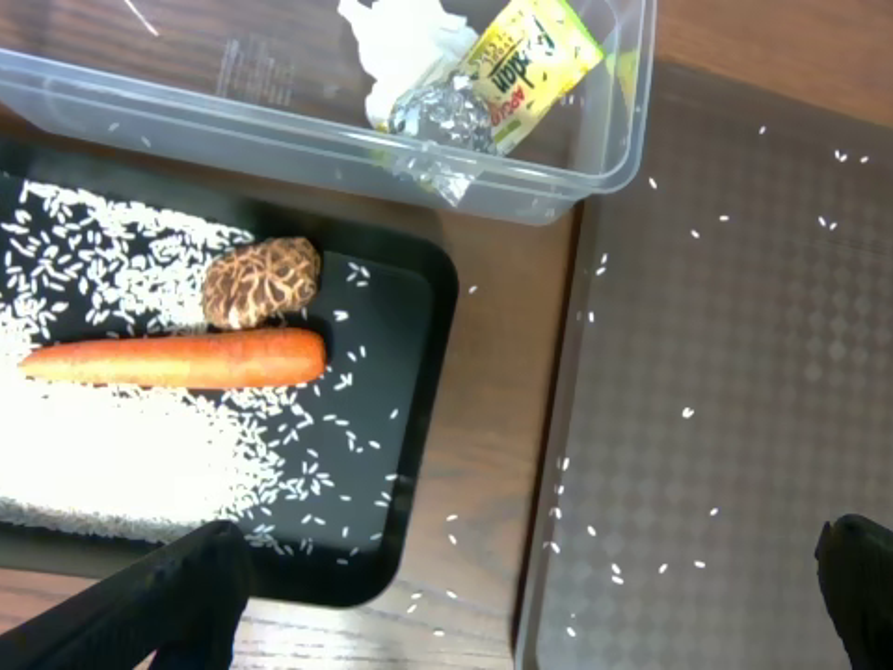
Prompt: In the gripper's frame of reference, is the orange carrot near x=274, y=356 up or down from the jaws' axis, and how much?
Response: 0.070 meters down.

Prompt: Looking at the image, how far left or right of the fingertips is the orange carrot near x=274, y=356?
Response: 0.131 meters left.

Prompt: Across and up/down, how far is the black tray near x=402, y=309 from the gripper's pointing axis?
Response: 0.075 meters left, then 0.064 meters down.

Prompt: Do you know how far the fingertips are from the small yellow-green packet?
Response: 0.304 meters.

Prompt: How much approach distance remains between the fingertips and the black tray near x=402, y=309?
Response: 0.241 meters.

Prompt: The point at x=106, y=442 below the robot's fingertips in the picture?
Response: No.

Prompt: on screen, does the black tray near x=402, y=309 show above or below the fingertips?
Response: Above.

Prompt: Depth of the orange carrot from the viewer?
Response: 0.302 meters.

